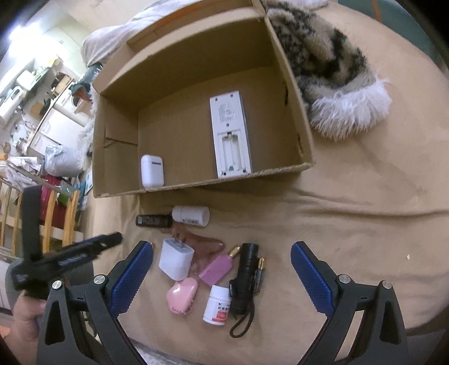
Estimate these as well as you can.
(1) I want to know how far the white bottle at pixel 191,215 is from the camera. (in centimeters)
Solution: Around 21.9 centimeters.
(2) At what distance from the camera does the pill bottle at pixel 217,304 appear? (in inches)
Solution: Looks like 6.5 inches.
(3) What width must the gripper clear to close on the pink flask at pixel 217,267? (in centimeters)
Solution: Something like 2.4 centimeters.
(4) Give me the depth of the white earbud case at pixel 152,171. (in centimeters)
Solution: Around 25.1 centimeters.
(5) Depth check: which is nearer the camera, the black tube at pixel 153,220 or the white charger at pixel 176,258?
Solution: The white charger, I think.
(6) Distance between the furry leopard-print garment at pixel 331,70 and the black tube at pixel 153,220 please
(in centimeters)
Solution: 36.7 centimeters
